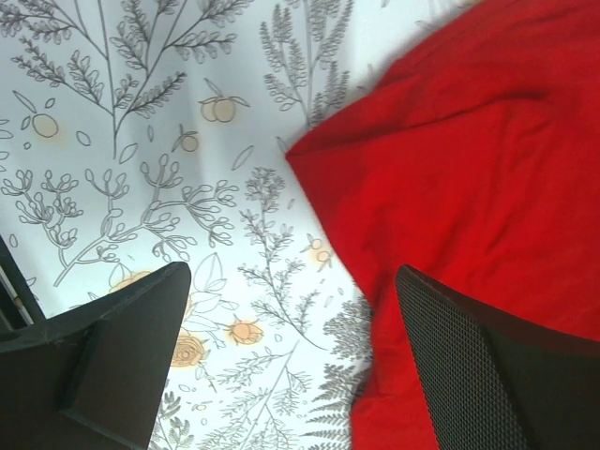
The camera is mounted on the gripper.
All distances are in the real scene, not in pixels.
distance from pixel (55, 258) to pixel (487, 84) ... 0.21 meters
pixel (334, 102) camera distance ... 0.16 meters
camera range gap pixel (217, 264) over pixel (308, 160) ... 0.03 meters
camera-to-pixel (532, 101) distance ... 0.16 meters
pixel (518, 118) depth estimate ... 0.16 meters
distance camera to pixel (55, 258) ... 0.17 meters
